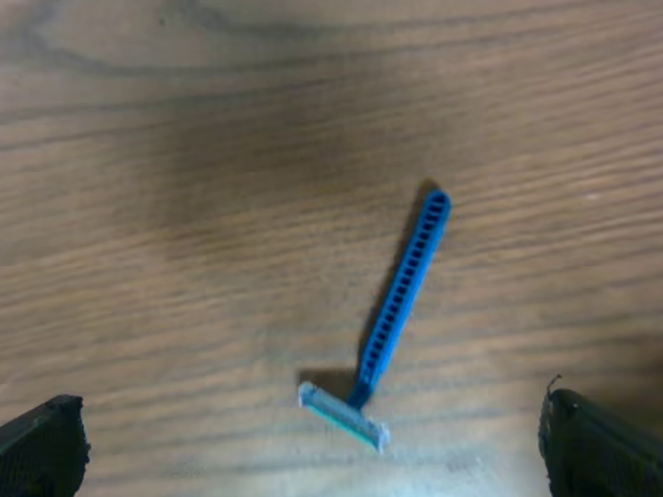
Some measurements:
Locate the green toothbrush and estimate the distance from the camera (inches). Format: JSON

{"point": null, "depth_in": null}

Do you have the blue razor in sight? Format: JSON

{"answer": true}

